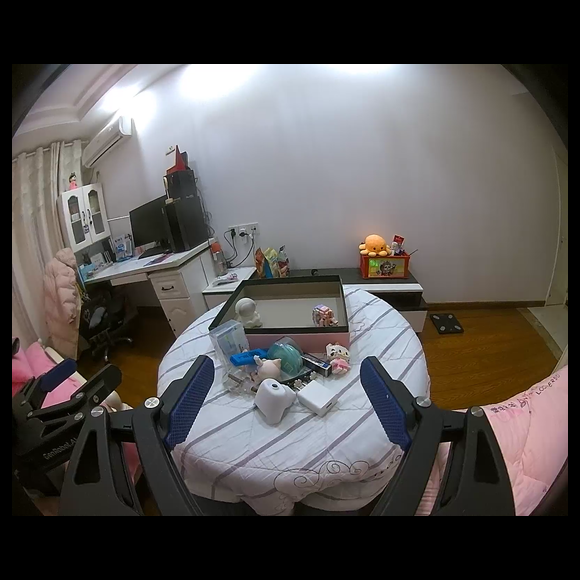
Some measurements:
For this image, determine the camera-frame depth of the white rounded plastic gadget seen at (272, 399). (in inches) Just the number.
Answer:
11
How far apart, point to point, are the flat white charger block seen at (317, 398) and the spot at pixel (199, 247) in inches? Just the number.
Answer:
54
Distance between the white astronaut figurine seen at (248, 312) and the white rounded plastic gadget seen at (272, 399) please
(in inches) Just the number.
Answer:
9
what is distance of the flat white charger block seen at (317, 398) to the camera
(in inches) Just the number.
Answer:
11
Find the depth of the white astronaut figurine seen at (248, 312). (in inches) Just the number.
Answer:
19
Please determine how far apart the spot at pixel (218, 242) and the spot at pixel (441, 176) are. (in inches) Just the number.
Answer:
71
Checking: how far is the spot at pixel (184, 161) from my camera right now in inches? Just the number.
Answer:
46
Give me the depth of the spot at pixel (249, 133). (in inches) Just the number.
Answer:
45
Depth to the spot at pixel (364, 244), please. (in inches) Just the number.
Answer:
51
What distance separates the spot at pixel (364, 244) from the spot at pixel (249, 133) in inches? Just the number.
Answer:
45
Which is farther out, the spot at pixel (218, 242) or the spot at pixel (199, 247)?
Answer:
spot at pixel (218, 242)
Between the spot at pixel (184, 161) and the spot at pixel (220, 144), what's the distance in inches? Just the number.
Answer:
11
